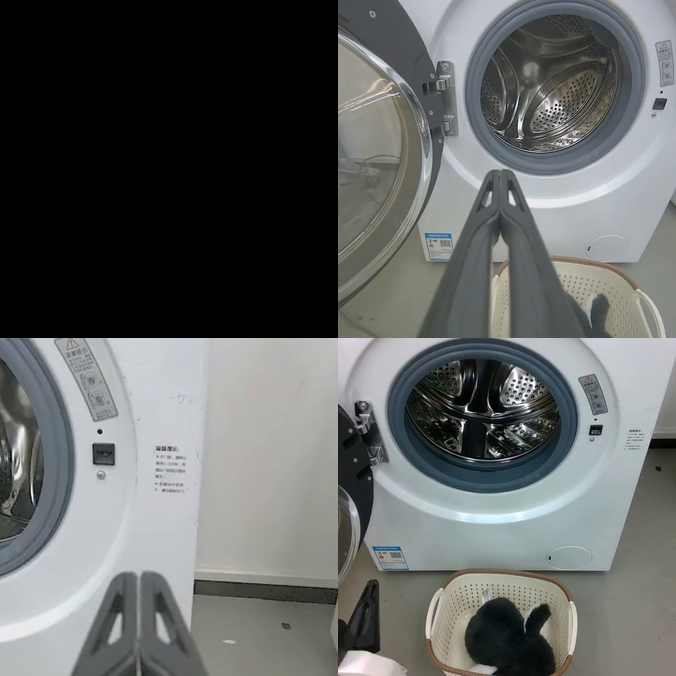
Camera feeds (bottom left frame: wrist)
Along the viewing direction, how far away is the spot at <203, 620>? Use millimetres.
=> 999mm
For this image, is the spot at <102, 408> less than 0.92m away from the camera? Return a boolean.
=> True
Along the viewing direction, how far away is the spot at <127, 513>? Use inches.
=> 18.5in
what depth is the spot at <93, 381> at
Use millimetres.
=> 431mm
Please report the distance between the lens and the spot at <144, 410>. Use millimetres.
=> 419mm
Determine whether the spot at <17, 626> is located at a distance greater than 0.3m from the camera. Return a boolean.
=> True
